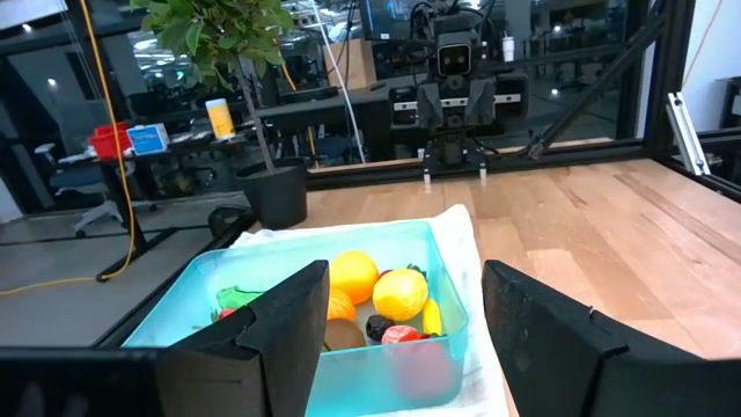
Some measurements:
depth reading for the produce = 33.6 cm.
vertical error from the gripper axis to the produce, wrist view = 12.6 cm down.
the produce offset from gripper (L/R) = 0.8 cm left.
